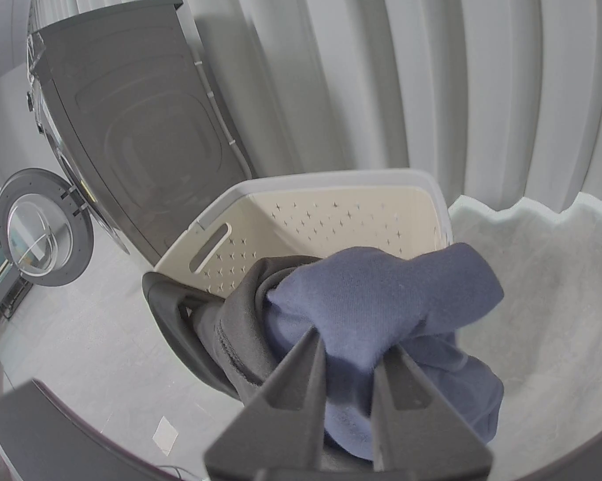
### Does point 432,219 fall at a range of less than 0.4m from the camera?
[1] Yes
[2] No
[1]

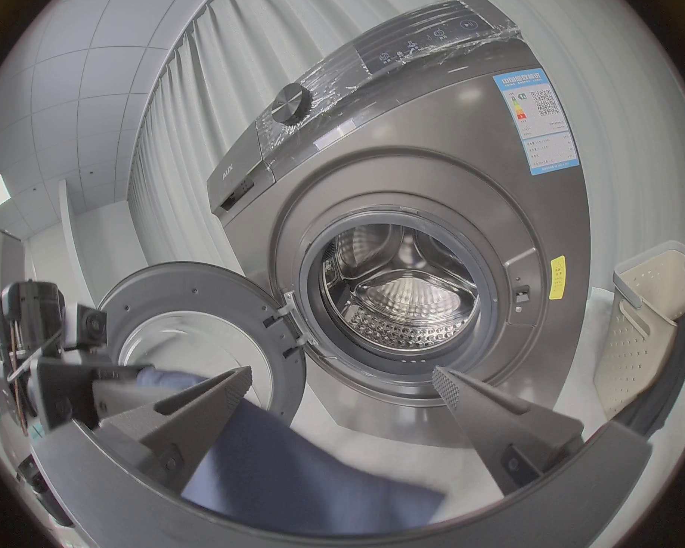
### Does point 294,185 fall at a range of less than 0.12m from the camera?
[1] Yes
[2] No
[2]

